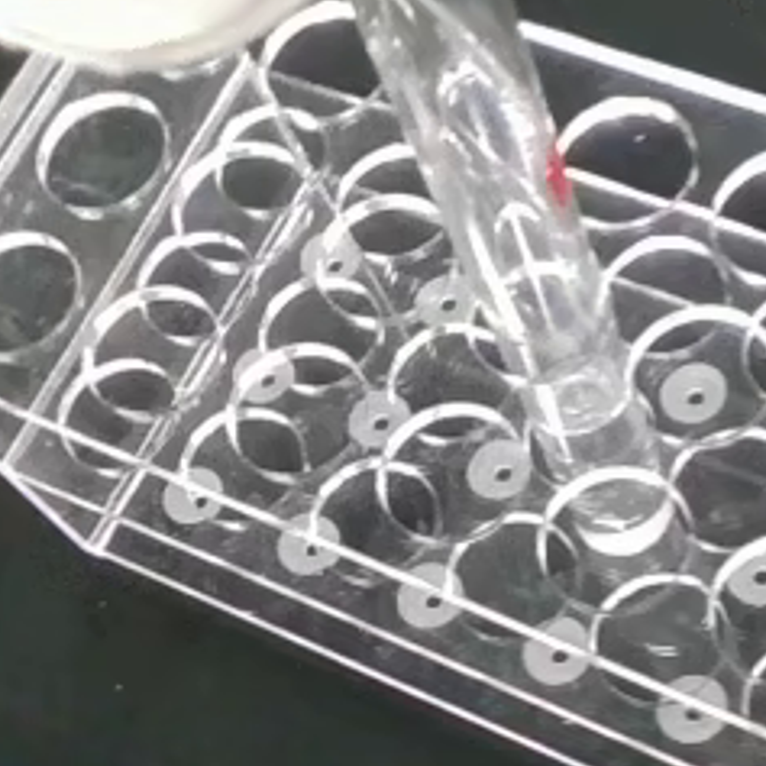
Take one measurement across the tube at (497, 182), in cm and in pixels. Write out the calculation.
Real size ≈ 1.5 cm
Edges: (436, 203), (559, 163)
Apparent size = √((559 - 436)² + (203 - 163)²) = 129 px
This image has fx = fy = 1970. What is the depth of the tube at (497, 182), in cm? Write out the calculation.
Depth = focal length · real size / apparent size = 1970 · 1.5 / 129 = 22.9 cm
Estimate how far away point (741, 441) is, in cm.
31.6
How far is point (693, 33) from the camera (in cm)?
35.3
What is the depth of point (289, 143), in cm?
33.7
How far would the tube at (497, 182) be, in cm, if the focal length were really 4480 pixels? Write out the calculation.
Depth = focal length · real size / apparent size = 4480 · 1.5 / 129 = 52.1 cm
